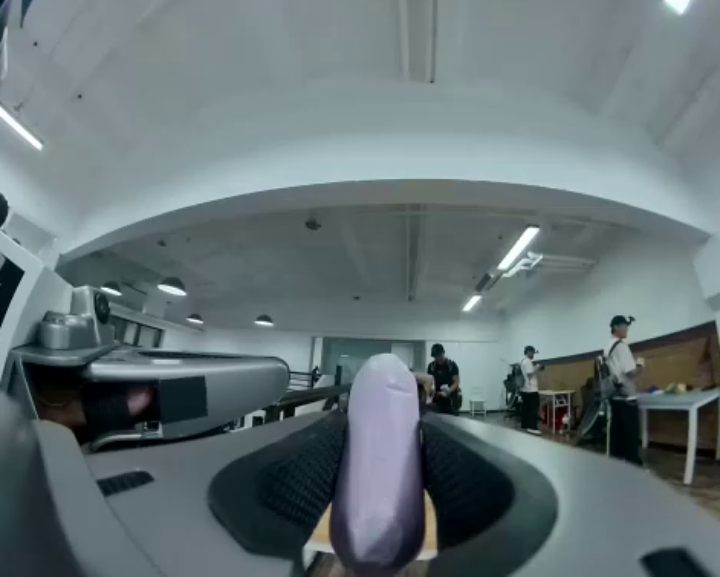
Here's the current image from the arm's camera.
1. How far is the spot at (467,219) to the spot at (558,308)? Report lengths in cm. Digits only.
267
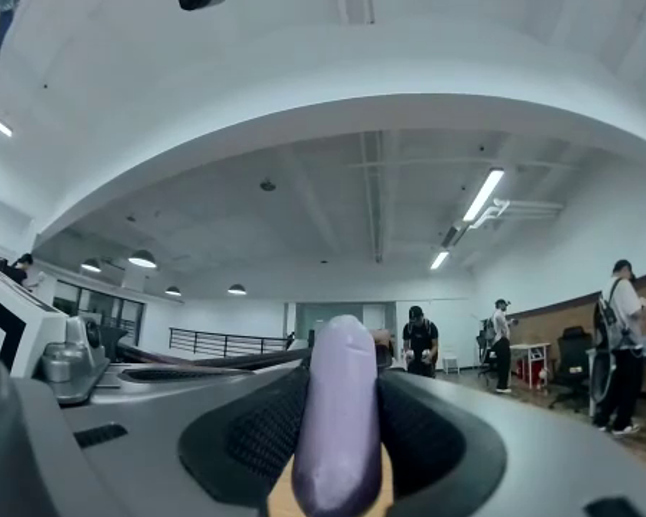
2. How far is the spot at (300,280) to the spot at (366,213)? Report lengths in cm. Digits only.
305
